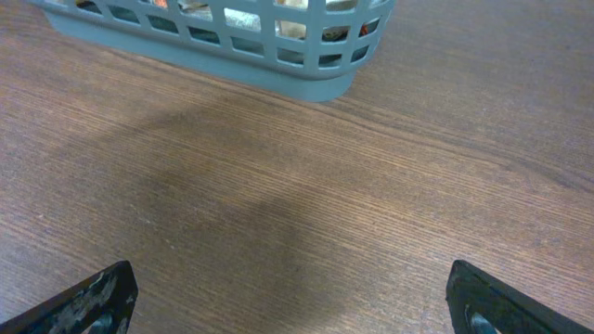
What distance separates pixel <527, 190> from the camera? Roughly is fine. Around 9 in.
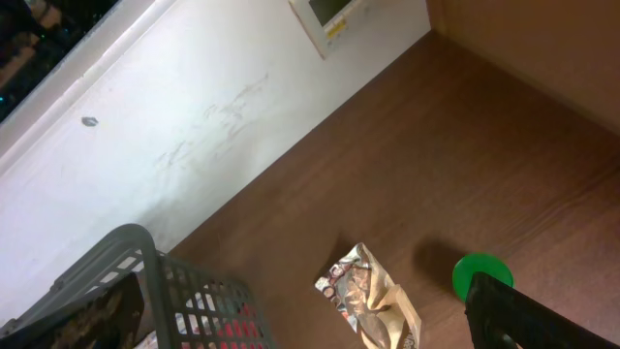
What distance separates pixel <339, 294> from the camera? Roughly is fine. Around 20 in.
